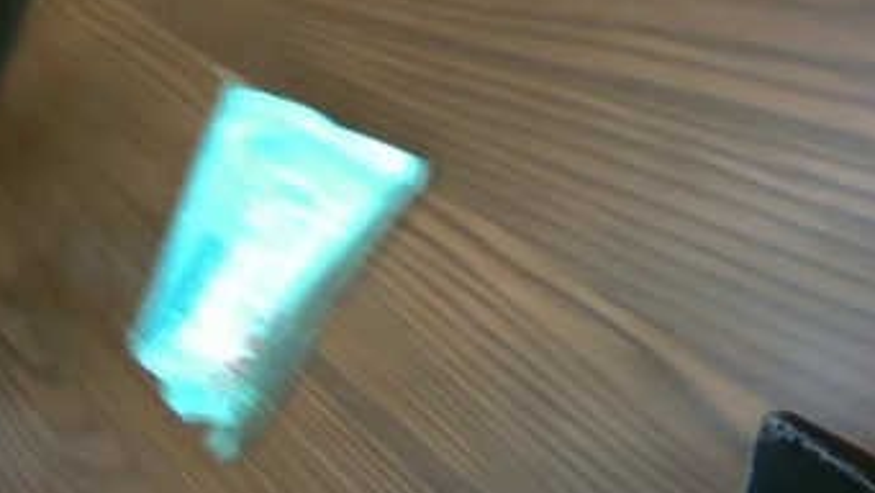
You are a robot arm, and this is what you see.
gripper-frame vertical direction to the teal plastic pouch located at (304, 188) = down
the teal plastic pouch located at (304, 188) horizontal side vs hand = left
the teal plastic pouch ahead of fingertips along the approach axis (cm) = 19
